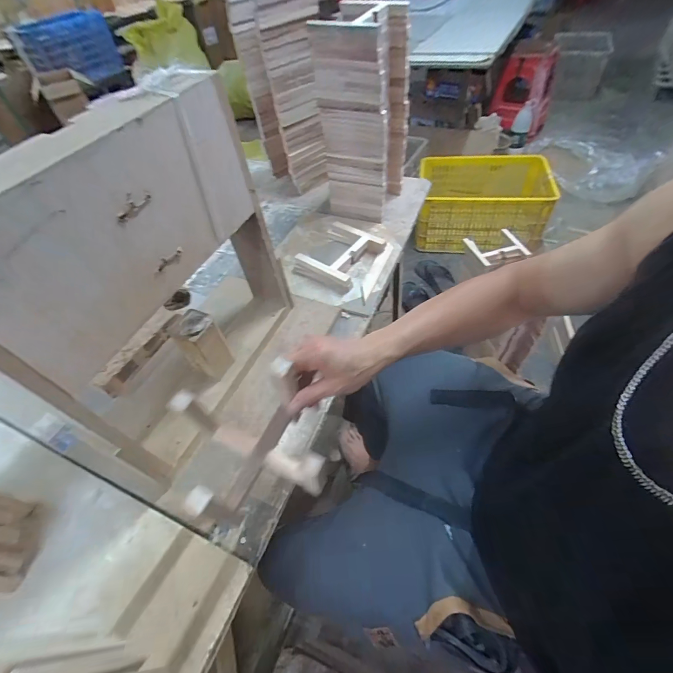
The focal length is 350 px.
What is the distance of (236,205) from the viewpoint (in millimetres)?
508

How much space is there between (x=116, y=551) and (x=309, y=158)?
0.975m

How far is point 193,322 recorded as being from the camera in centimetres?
55.4

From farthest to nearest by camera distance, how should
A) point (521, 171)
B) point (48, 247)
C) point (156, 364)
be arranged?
point (521, 171), point (156, 364), point (48, 247)

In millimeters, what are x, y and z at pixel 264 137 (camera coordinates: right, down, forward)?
(-208, -570, 999)

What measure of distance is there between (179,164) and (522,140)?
7.361 ft

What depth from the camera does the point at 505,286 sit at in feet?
1.475

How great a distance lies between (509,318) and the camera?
0.470 m

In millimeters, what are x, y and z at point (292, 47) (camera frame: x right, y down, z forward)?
(-99, -653, 787)

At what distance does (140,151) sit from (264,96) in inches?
29.20

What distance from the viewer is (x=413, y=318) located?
477 millimetres

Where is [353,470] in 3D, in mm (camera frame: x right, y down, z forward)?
(53, 407, 1054)

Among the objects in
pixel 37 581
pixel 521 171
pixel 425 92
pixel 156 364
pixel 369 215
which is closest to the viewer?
pixel 37 581

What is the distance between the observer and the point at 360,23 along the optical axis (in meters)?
0.636

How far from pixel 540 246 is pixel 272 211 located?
1.338 meters

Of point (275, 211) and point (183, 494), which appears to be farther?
point (275, 211)

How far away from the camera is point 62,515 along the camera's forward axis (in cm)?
53.7

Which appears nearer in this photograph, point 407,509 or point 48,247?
point 48,247

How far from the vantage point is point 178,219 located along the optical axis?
42.6 centimetres

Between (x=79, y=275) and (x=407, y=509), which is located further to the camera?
(x=407, y=509)

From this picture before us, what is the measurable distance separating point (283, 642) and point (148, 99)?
105.6 cm

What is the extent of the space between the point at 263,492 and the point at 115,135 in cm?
48.5

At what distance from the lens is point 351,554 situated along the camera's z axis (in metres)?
0.489
